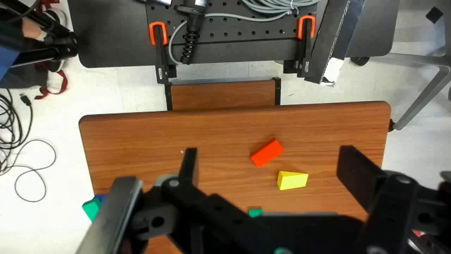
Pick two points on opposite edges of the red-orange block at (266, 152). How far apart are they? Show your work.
True span ≈ 6.2 cm
Edges: (254, 162), (279, 144)
Apparent span = √((279 - 254)² + (162 - 144)²) = 31 px
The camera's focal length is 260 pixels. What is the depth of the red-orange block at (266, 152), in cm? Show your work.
Depth = focal length × true span / apparent span = 260 × 6.2 / 31 = 52.0 cm
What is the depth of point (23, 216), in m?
1.505
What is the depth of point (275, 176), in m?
0.534
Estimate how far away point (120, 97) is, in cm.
127.8
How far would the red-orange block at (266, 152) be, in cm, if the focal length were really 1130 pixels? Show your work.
Depth = focal length × true span / apparent span = 1130 × 6.2 / 31 = 226.0 cm
